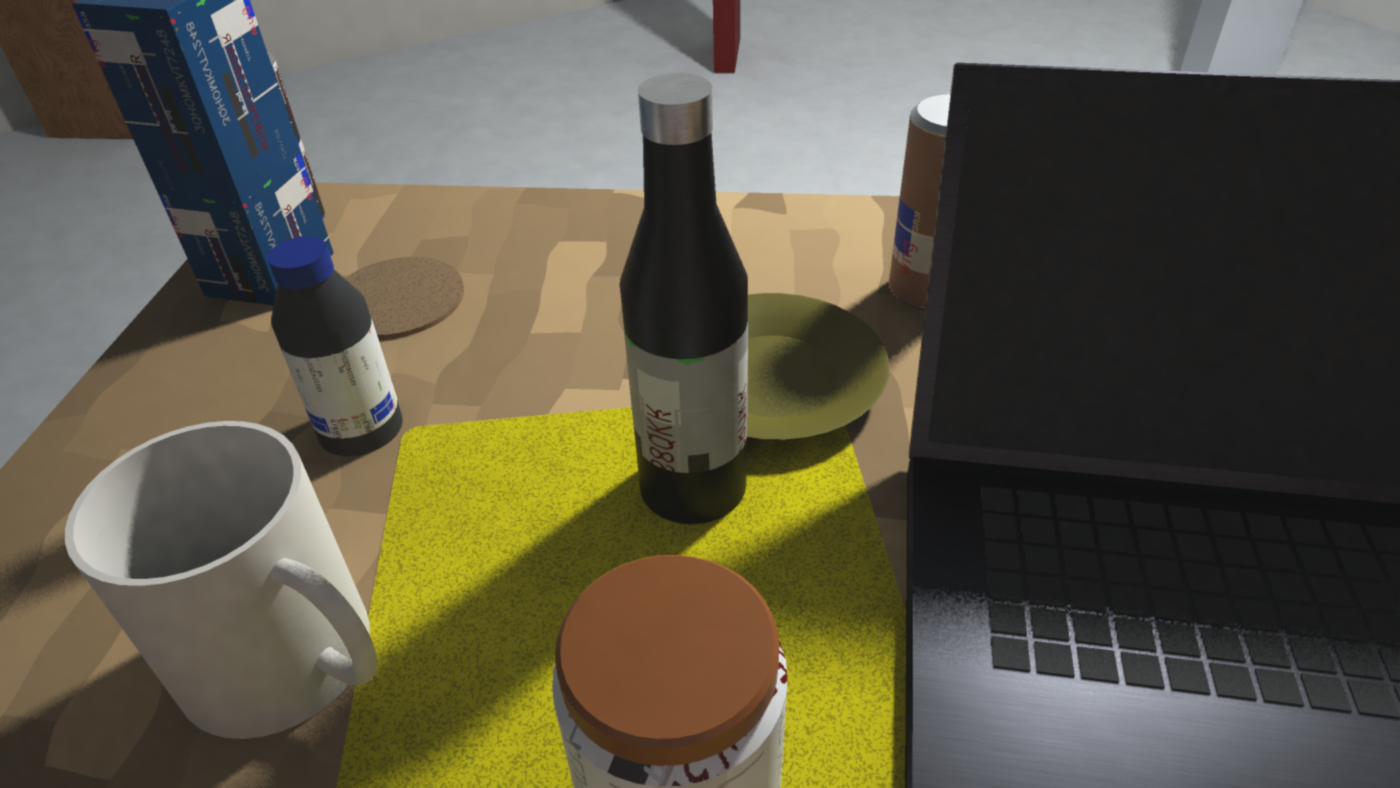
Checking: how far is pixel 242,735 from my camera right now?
0.423 meters
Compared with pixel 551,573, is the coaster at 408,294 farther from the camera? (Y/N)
Y
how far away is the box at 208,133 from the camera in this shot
0.587 meters
